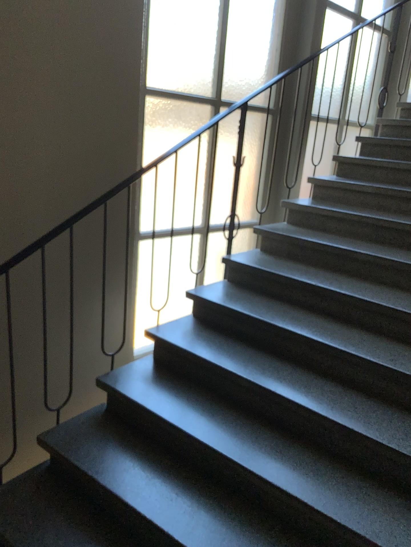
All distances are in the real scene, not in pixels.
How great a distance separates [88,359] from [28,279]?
0.62 m

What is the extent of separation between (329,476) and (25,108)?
76.9 inches

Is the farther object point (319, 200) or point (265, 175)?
point (265, 175)

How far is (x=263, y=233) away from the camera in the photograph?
3010 millimetres

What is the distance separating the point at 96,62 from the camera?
2.19 m

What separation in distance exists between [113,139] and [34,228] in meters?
0.61

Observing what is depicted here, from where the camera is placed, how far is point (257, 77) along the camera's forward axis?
3.38 metres

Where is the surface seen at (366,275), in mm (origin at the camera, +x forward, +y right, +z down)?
(2574, 901, 46)

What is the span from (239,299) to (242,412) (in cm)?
76

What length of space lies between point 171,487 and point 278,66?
2.98 m

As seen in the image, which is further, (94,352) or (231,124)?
(231,124)

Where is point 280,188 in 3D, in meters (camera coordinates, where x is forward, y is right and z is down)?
(3.75, 0.62, -0.65)

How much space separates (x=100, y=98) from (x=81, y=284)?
95 centimetres

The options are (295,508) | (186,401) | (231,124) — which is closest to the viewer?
(295,508)

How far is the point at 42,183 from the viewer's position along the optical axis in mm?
2162

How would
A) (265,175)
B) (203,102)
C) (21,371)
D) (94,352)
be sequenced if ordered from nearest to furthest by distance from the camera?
1. (21,371)
2. (94,352)
3. (203,102)
4. (265,175)

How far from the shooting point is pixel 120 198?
2.48 m

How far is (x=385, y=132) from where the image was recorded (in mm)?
3666

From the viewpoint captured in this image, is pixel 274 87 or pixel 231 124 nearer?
pixel 274 87

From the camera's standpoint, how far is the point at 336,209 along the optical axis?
3.07 metres

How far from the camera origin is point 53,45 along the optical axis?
203cm

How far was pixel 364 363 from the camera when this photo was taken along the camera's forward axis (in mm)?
2029

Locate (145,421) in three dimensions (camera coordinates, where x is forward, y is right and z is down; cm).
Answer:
(210, -27, 70)
